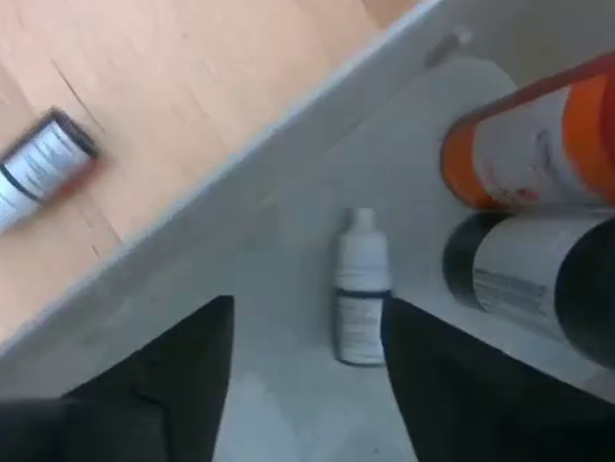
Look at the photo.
How far off is point (277, 317) from whoever took this picture? Measure in m.
I'd say 0.148 m.
Give the depth of point (29, 212) relative to the camera. Measure in m.
It's 0.126 m away.
Work out how far point (383, 387) is from point (29, 212). Measure in m.
0.127 m
What's the depth of point (171, 396) in this frame? Measure in m.
Somewhere near 0.060 m.
I want the one farther from the camera, point (251, 267) or point (500, 310).
My answer is point (251, 267).
How far does point (277, 317) sit from point (500, 310)? Measure in m.
Straight line: 0.068 m.
